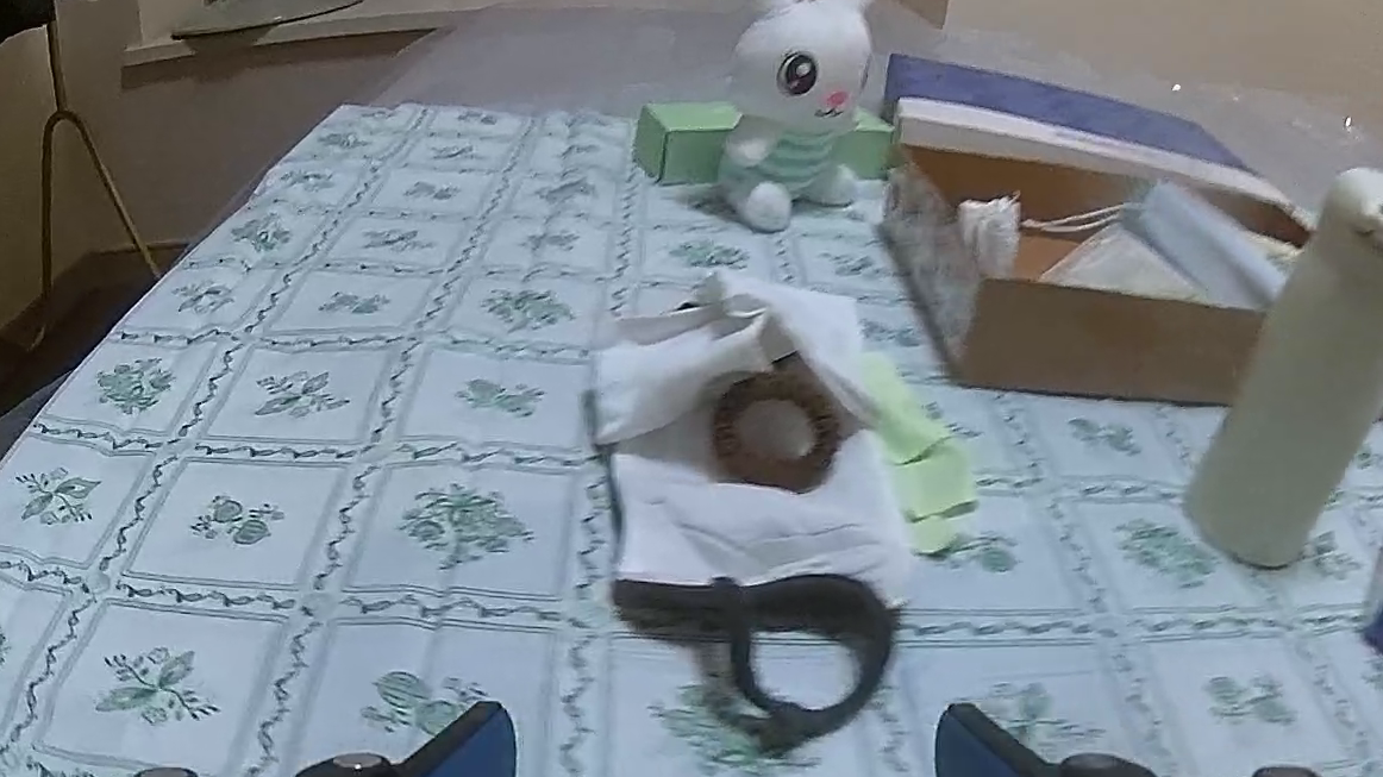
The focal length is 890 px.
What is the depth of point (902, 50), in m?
1.084
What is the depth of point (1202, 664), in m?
0.308
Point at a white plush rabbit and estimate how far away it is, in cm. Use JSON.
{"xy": [801, 63], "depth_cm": 50.7}
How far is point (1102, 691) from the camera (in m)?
0.295
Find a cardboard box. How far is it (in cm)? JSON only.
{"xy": [1006, 331], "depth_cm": 42.2}
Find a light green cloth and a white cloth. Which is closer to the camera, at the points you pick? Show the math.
Light green cloth: pixel (927, 461), depth: about 38.7 cm
White cloth: pixel (695, 525), depth: about 31.6 cm
Compare the depths: 31.6 < 38.7
Closer to the camera: white cloth
